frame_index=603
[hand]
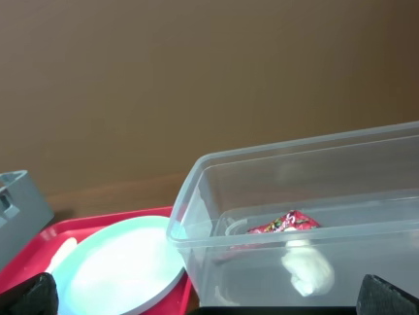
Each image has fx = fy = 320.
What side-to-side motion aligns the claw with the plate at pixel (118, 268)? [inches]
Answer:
Left by 4.6 inches.
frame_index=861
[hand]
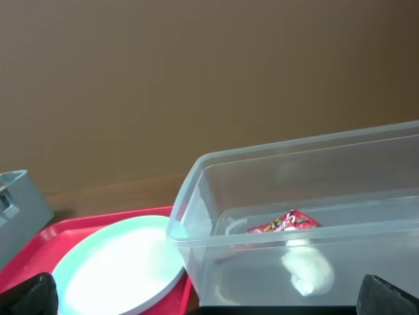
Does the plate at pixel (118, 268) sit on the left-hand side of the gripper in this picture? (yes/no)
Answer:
Yes.
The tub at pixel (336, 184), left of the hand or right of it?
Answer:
Right.
